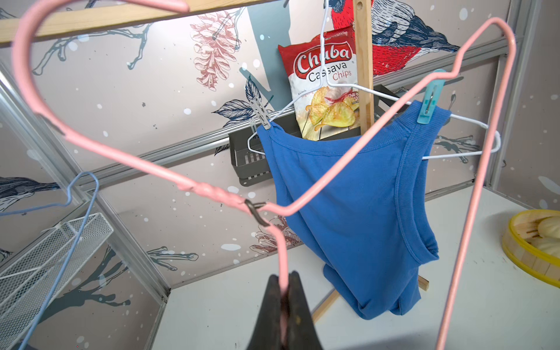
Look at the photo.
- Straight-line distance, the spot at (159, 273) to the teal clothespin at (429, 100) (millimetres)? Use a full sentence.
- A straight line from the spot at (159, 273) to the teal clothespin at (429, 100) would be 840 millimetres long.
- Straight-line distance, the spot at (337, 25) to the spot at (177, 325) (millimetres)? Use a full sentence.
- A straight line from the spot at (337, 25) to the spot at (177, 325) would be 860 millimetres long.
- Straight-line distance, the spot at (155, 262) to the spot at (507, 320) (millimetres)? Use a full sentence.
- A straight line from the spot at (155, 262) to the spot at (507, 320) would be 902 millimetres long.
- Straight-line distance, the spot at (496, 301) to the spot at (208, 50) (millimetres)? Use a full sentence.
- A straight line from the spot at (496, 301) to the spot at (208, 50) would be 816 millimetres long.
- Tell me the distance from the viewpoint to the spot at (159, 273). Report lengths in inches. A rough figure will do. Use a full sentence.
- The camera is separated from the spot at (159, 273) by 26 inches.
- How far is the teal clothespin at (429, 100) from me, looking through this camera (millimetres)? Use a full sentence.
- Along the camera's viewing axis, the teal clothespin at (429, 100) is 227 millimetres out.
